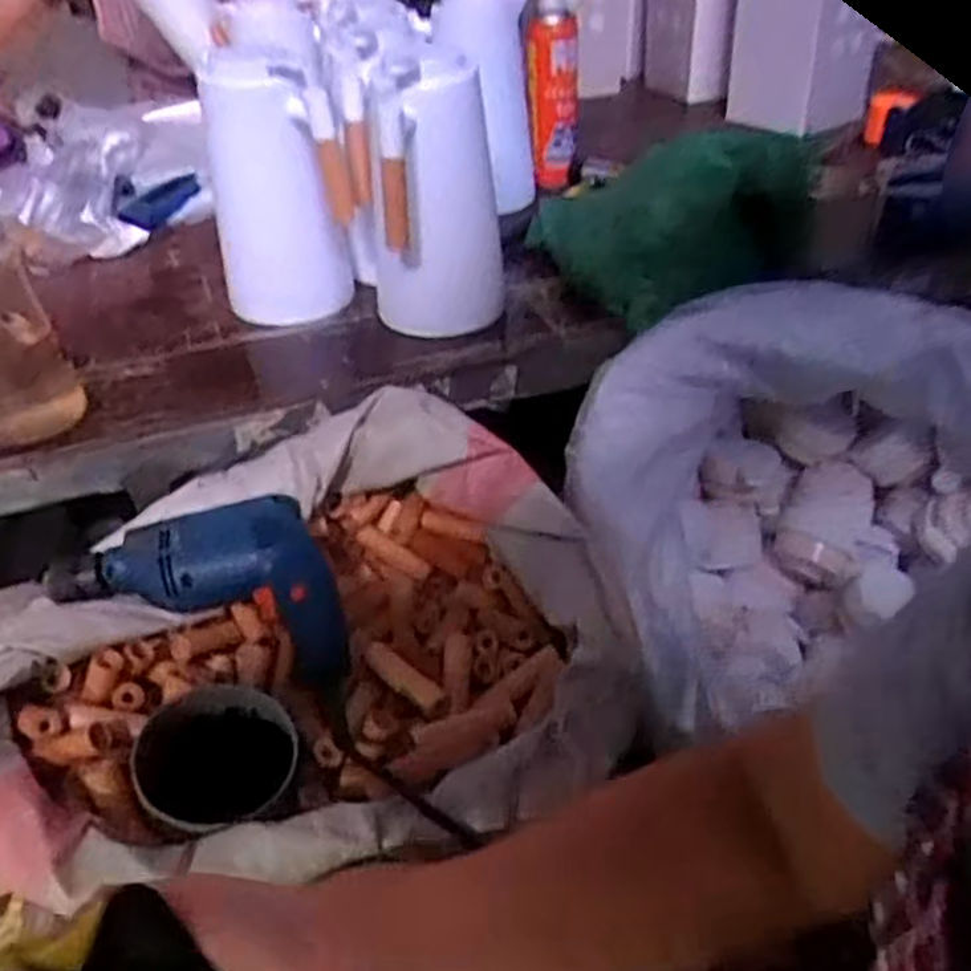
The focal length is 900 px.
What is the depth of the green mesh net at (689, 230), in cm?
104.1
